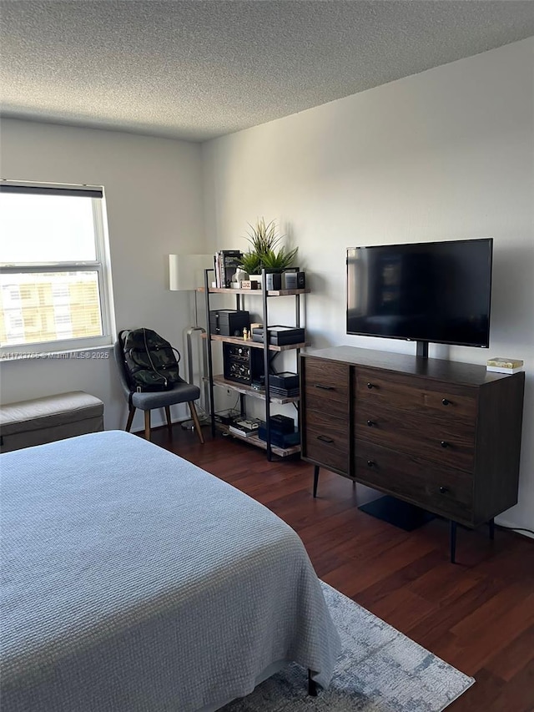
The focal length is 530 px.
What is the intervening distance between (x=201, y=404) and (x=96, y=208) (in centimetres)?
193

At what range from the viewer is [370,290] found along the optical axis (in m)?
3.11

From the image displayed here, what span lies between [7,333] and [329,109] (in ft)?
9.10

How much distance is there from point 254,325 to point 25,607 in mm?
2843

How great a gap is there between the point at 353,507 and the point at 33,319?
2.71 metres

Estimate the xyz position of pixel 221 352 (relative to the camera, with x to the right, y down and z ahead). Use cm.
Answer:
(-42, -3, 488)

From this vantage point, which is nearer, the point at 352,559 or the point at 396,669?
the point at 396,669

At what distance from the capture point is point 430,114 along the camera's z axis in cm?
293

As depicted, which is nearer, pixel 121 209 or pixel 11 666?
pixel 11 666

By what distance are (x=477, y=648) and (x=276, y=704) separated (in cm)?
81

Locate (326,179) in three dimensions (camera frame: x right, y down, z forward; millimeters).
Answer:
(406, -1197, 3607)

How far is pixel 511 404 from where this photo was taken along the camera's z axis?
2.55 metres

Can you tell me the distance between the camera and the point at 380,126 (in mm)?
3207

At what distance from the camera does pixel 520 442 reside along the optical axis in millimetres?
2680

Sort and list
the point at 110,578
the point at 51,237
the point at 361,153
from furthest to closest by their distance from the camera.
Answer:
the point at 51,237 > the point at 361,153 > the point at 110,578

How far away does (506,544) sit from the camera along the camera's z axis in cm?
271

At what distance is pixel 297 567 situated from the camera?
1633mm

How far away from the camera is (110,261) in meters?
4.27

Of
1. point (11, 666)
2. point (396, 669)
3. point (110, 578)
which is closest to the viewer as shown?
point (11, 666)

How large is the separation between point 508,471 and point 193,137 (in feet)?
11.4

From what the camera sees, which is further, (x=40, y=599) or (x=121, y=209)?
(x=121, y=209)

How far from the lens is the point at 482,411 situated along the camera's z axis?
7.83 ft

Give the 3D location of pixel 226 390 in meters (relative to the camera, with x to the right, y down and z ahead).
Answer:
(-0.37, 0.31, 4.84)
